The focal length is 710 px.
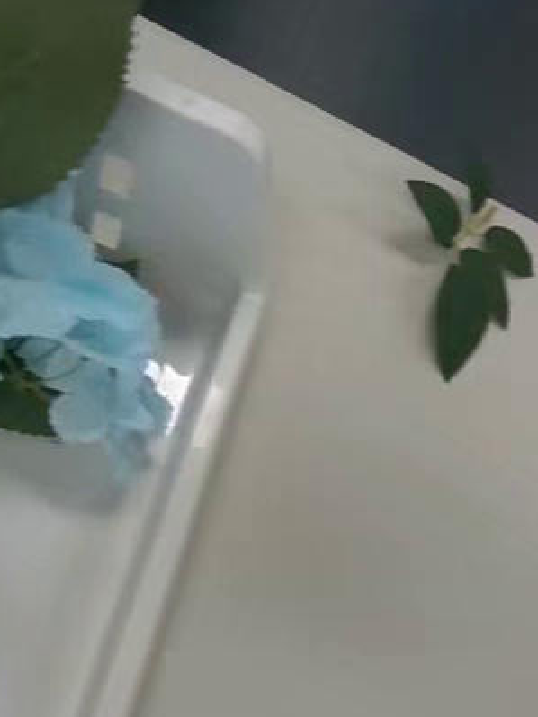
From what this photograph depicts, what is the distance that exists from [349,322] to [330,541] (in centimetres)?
13.5

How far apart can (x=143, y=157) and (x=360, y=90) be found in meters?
1.369

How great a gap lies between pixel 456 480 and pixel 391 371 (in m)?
0.076

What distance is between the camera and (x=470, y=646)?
0.368 metres

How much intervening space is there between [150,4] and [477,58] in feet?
2.517

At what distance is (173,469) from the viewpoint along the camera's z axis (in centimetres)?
34.6

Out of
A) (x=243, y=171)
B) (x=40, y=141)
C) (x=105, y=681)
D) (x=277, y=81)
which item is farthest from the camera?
(x=277, y=81)

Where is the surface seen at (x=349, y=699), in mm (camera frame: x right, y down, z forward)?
(41, 172, 338)

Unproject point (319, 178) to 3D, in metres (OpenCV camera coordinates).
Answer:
(0.033, -0.116, 0.471)

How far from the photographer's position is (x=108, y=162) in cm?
33.1

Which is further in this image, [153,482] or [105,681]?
[153,482]

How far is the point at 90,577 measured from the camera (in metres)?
0.320

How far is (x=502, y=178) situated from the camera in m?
1.593

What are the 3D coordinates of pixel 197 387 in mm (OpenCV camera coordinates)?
(-38, 16, 374)

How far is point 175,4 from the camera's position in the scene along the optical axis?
1.541 metres

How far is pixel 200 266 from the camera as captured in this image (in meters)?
0.373

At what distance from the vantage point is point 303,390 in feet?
1.323

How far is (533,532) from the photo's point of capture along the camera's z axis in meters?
0.409

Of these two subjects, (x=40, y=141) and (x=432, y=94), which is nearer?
(x=40, y=141)

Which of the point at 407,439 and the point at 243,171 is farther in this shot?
the point at 407,439

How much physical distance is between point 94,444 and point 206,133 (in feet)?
0.507

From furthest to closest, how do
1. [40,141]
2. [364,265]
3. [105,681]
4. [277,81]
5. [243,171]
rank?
[277,81]
[364,265]
[243,171]
[105,681]
[40,141]

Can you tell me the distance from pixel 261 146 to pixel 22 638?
24.1cm
